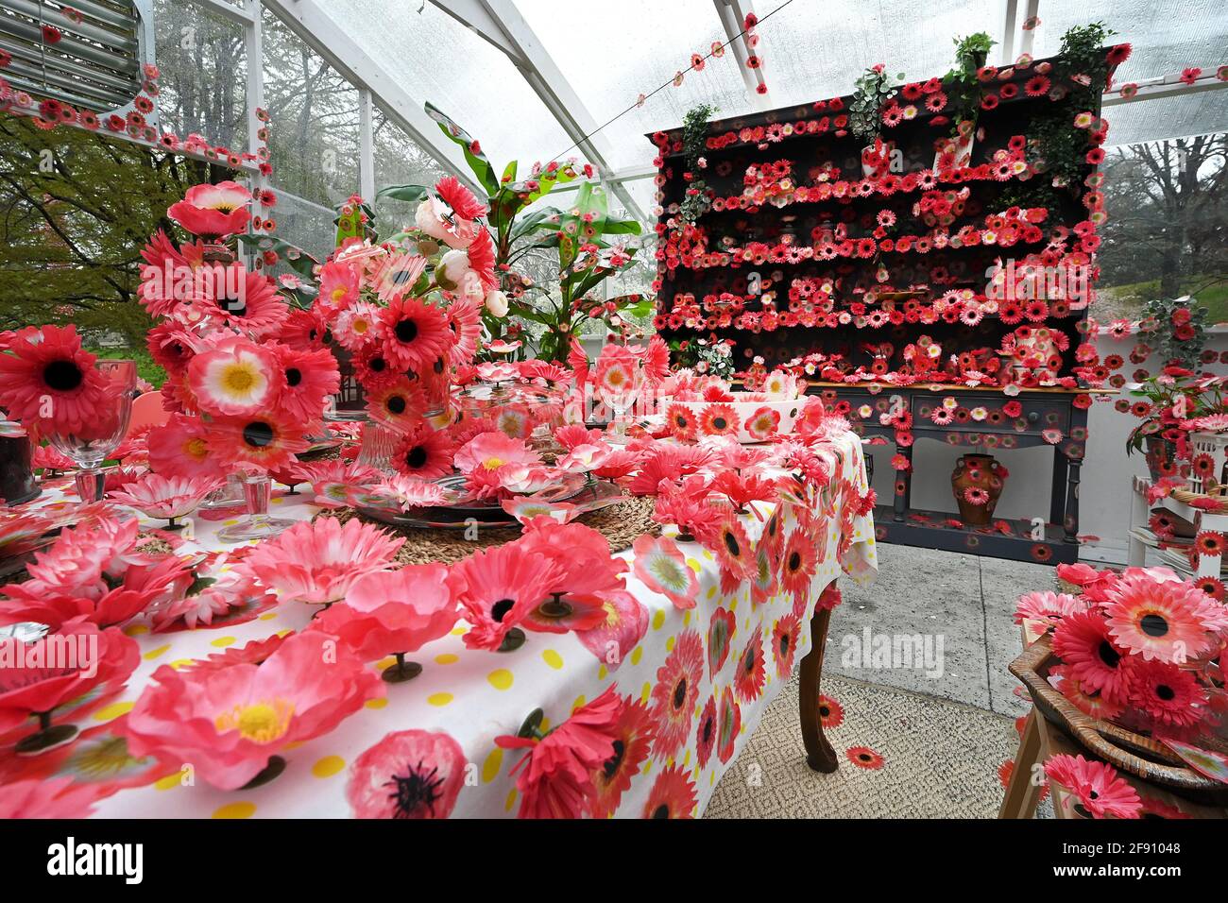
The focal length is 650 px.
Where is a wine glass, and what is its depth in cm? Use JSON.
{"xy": [101, 429], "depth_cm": 85.3}
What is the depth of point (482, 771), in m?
0.533
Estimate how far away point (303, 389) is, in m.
0.828
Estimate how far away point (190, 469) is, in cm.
85.2
